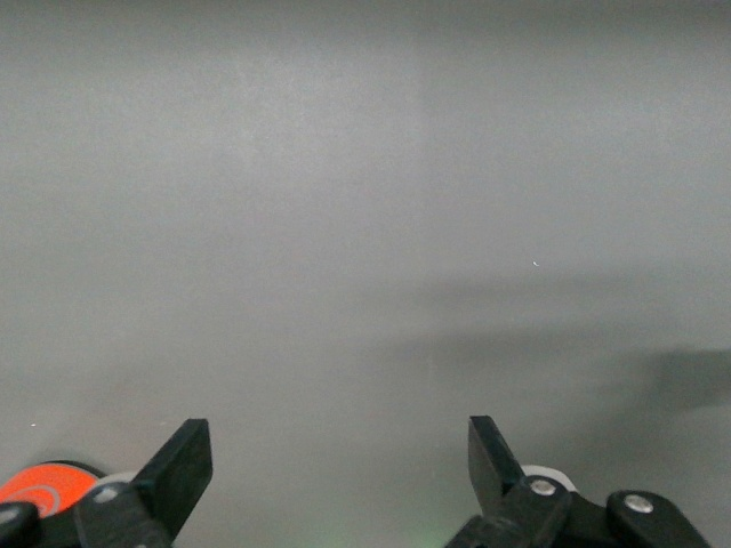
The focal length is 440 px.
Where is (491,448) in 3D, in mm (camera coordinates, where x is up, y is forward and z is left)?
(-48, 126, -35)

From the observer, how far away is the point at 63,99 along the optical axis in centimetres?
52.3

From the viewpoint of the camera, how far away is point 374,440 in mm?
615

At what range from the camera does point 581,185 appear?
0.537 metres

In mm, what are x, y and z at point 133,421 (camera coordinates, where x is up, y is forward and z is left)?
(-200, 615, 330)

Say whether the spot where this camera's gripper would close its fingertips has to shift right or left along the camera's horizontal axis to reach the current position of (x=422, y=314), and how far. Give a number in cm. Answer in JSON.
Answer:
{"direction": "right", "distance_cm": 7.9}

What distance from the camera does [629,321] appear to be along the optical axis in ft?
1.883

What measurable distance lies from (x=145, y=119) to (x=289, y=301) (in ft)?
0.919

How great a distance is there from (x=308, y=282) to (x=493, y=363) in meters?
0.267

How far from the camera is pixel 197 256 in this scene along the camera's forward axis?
1.844ft

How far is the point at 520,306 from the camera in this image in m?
0.571

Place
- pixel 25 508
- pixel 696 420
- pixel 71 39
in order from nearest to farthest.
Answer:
pixel 25 508 < pixel 71 39 < pixel 696 420

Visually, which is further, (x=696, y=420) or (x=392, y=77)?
(x=696, y=420)

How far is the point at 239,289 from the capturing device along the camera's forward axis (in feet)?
1.873

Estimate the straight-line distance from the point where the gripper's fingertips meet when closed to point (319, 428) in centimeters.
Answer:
47.5

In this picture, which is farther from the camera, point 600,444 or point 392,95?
point 600,444

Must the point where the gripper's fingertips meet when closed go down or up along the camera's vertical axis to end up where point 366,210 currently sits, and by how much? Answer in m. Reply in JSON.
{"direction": "up", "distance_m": 0.146}

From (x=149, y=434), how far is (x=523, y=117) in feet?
2.129

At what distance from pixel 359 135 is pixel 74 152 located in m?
0.349

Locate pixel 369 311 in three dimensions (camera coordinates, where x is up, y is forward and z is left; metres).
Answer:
(-0.042, 0.575, -0.001)

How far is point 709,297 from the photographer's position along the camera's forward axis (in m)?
0.565

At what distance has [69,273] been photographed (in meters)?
0.570

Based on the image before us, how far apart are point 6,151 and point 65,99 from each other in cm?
10.1

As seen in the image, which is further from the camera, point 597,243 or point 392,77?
point 597,243

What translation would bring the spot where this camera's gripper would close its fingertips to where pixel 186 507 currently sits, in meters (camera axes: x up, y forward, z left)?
(-0.005, -0.035, 0.044)

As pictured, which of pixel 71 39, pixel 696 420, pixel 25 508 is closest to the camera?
pixel 25 508

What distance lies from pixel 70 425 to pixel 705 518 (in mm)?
916
